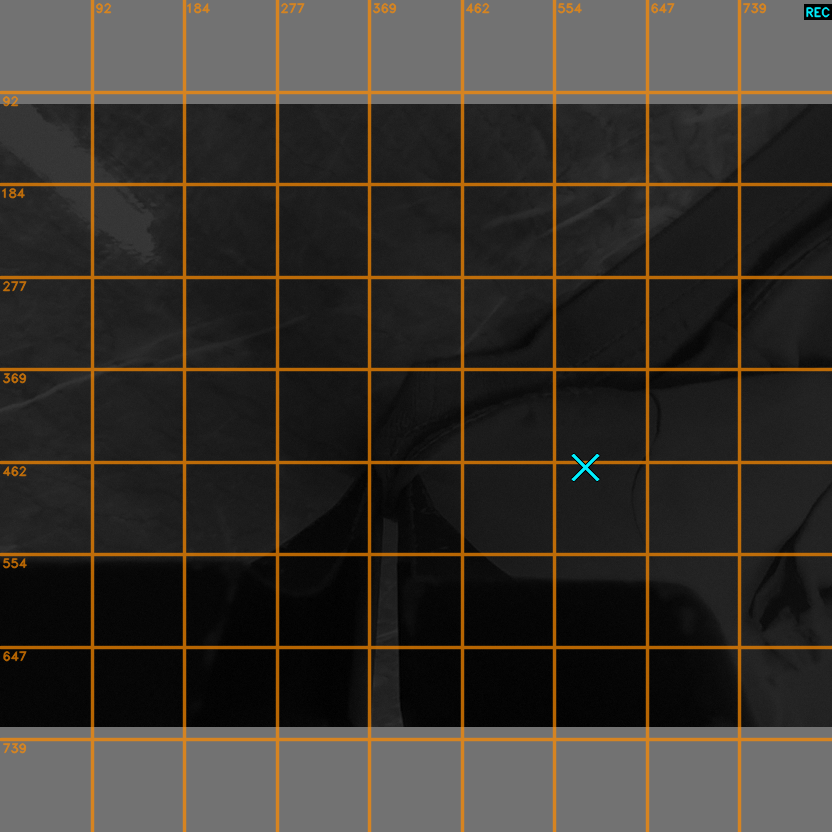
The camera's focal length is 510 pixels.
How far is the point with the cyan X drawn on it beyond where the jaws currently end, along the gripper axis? 0.7 centimetres
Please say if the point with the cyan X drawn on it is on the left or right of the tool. right
